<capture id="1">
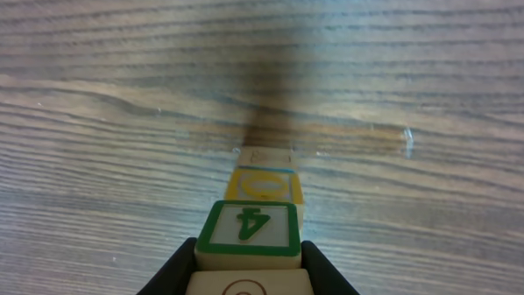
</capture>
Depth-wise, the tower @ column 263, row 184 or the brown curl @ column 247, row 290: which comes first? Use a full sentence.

Comparing how far the tower @ column 263, row 184 and the brown curl @ column 247, row 290 are from the camera, the nearer is the brown curl.

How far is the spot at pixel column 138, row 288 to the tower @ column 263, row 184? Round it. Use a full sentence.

Between the spot at pixel column 138, row 288 and the tower @ column 263, row 184, the distance is 14 cm.

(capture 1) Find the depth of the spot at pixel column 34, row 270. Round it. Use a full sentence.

The distance between the lens and the spot at pixel column 34, row 270 is 20 cm.

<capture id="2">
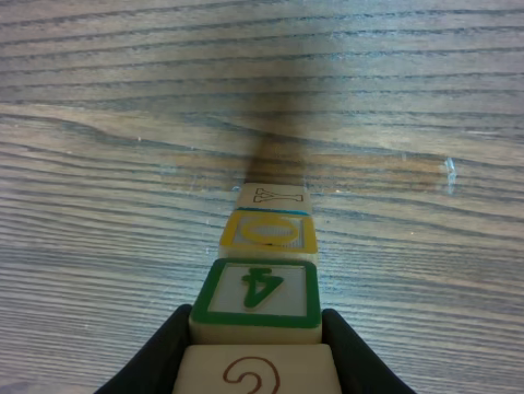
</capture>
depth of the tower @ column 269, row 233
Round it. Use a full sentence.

Measured from the camera, the tower @ column 269, row 233 is 12 cm away.

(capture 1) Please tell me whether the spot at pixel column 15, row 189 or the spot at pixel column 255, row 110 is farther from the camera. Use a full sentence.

As for the spot at pixel column 15, row 189 and the spot at pixel column 255, row 110, the farther away is the spot at pixel column 15, row 189.

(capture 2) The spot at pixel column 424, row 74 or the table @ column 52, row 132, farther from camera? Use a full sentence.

Of the spot at pixel column 424, row 74 and the table @ column 52, row 132, the more distant from the viewpoint is the table @ column 52, row 132.

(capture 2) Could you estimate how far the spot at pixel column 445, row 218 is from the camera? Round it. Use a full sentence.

Seen from the camera, the spot at pixel column 445, row 218 lies at a depth of 16 cm.

